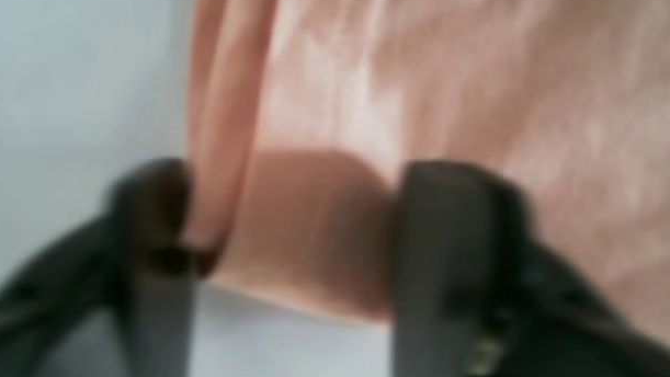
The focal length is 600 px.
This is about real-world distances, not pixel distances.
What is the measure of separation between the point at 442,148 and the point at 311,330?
0.045m

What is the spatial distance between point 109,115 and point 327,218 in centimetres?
4.8

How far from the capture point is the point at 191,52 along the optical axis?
120 mm

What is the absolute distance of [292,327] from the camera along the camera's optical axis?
0.389ft

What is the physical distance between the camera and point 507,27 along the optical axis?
0.127 meters

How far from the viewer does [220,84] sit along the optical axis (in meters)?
0.117

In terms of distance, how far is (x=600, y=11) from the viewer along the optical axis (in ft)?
0.425

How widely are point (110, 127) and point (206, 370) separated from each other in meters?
0.052

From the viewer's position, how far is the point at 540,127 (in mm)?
127

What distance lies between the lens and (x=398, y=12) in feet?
0.403

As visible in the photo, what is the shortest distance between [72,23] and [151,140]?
1.11 inches

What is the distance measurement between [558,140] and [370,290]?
0.050 metres

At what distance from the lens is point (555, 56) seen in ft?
0.419

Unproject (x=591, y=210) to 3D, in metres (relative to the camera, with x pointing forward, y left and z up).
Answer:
(0.126, -0.053, -0.005)

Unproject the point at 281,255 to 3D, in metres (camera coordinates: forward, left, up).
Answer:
(0.115, 0.011, -0.013)

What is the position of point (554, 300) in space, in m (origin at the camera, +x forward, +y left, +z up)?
(0.076, -0.028, -0.014)

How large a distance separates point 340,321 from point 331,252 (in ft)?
0.048

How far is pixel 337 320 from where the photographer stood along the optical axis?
0.392 feet
